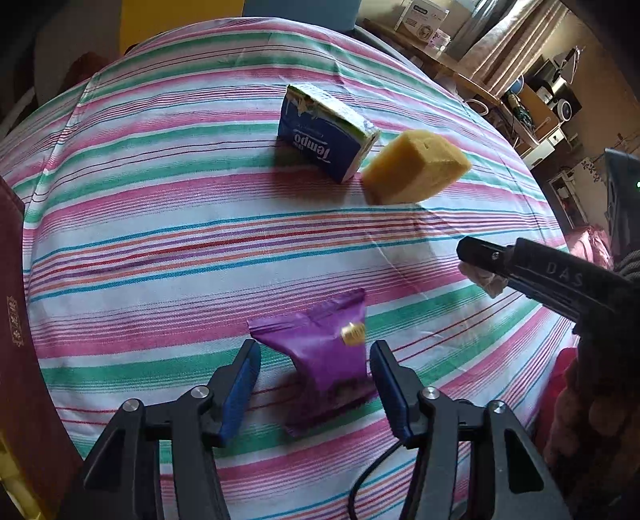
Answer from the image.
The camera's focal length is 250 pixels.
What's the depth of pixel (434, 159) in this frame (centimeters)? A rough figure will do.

13 cm

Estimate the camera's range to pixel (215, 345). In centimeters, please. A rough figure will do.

12 cm

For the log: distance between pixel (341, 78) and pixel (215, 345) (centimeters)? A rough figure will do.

33 cm

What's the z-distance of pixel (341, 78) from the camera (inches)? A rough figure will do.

10 in

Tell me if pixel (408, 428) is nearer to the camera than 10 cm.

Yep

